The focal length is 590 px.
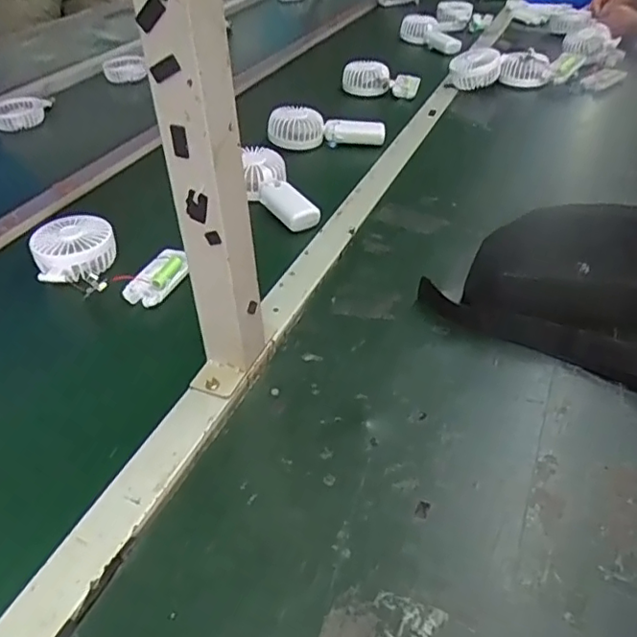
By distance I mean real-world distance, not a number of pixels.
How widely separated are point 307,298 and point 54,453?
1.045 ft

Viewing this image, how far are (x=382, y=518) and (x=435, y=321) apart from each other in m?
0.218

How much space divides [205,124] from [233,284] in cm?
13.1

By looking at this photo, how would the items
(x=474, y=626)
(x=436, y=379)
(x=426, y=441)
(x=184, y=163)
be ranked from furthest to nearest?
(x=436, y=379) → (x=426, y=441) → (x=184, y=163) → (x=474, y=626)

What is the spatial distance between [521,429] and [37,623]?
36.7cm

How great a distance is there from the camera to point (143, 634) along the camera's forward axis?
365 millimetres

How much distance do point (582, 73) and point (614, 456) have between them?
2.848 ft

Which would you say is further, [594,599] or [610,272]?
[610,272]

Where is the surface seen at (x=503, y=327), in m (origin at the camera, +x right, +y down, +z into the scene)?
(0.172, 0.008, 0.552)

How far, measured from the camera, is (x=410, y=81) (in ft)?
3.674

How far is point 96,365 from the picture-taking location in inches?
25.23

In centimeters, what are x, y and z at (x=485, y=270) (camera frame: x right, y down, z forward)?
(15.7, -4.6, 55.7)

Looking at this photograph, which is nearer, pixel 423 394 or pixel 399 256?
pixel 423 394

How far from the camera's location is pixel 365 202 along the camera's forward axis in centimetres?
77.0

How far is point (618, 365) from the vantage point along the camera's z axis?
50.0 centimetres

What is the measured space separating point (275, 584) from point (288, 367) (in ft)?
0.663

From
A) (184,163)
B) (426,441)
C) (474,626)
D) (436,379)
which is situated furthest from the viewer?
(436,379)

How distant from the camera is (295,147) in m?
0.919

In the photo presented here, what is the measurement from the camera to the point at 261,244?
2.380 feet

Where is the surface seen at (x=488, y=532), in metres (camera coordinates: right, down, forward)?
(0.117, 0.147, 0.407)

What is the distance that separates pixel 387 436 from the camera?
47.6cm

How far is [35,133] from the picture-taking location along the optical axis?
1.066m

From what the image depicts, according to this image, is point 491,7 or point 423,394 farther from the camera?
point 491,7
